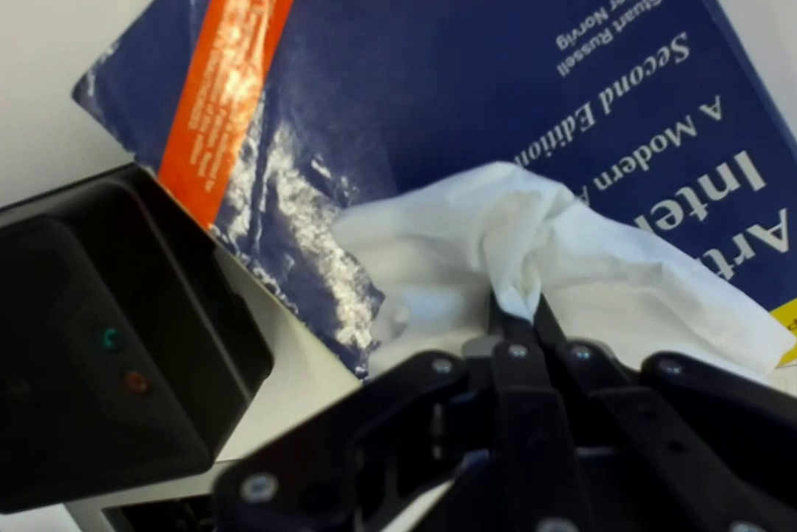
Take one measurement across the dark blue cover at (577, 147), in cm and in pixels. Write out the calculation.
Real size ≈ 18.8 cm
Opposite edges: (222, 204), (778, 115)
Apparent size = √((778 - 222)² + (204 - 115)²) = 563 px
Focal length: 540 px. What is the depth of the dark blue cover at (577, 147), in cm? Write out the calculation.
Depth = focal length × real size / apparent size = 540 × 18.8 / 563 = 18.0 cm
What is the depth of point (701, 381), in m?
0.12
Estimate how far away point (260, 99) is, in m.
0.18
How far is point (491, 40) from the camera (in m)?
0.17
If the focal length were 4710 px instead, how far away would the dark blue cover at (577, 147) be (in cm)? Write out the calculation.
Depth = focal length × real size / apparent size = 4710 × 18.8 / 563 = 157.3 cm
